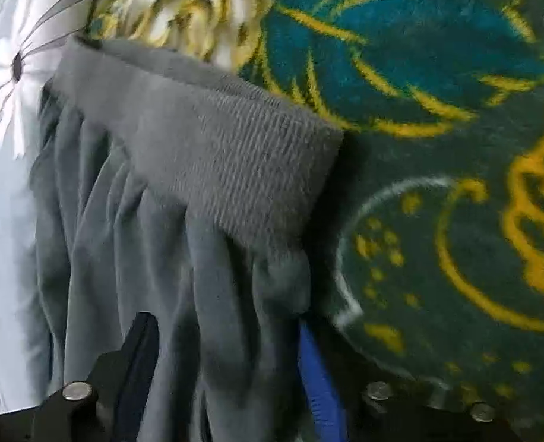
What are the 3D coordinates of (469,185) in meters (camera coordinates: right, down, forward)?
(0.053, -0.009, 0.086)

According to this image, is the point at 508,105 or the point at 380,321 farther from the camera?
the point at 380,321

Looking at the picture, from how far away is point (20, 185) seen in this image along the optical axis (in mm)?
286

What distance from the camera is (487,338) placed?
0.08 meters

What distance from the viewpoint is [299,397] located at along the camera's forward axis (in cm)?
12.7

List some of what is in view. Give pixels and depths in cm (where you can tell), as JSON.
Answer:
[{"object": "ribbed band", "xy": [207, 141]}, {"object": "gathered grey fabric", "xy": [165, 271], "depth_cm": 14.5}]

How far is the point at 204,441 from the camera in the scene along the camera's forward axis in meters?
0.14

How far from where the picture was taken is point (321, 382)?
0.09 m

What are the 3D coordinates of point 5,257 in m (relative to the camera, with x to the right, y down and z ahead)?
(-0.297, 0.041, 0.329)

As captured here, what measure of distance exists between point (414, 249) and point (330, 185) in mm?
34

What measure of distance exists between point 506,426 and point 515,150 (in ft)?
0.22

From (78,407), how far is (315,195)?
89 mm

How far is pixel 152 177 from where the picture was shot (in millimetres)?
146

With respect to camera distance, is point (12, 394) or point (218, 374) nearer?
point (218, 374)

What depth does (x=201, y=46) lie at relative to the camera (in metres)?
0.16

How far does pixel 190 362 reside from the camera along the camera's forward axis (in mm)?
142

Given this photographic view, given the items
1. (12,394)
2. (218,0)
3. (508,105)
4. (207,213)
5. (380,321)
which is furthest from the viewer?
(12,394)

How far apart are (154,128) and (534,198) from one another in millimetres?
139
